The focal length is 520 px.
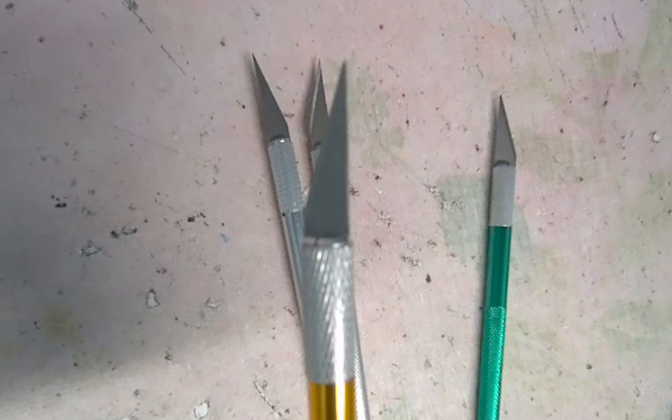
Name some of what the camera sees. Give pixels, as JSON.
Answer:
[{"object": "gold-handled knife", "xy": [332, 361]}]

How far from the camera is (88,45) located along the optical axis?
0.493 ft

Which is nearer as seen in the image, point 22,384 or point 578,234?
point 22,384

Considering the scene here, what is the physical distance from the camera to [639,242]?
212 mm

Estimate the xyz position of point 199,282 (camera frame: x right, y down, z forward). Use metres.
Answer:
(-0.041, 0.021, 0.157)

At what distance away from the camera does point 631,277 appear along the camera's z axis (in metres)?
0.211

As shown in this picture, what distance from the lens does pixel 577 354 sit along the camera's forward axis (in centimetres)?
20.1

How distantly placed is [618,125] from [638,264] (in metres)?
0.053

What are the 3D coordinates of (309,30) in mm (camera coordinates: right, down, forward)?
(-8, -51, 170)

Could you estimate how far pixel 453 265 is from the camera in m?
0.185

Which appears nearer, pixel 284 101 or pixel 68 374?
pixel 68 374

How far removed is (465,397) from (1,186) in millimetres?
159

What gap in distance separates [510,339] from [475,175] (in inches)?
2.31

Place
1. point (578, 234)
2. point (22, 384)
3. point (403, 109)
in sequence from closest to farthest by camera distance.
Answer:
point (22, 384) < point (403, 109) < point (578, 234)

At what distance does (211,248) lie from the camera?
159 millimetres

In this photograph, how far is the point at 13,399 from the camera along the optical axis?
14.0 cm

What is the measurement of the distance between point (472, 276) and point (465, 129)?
48 millimetres

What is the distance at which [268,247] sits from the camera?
16.4cm
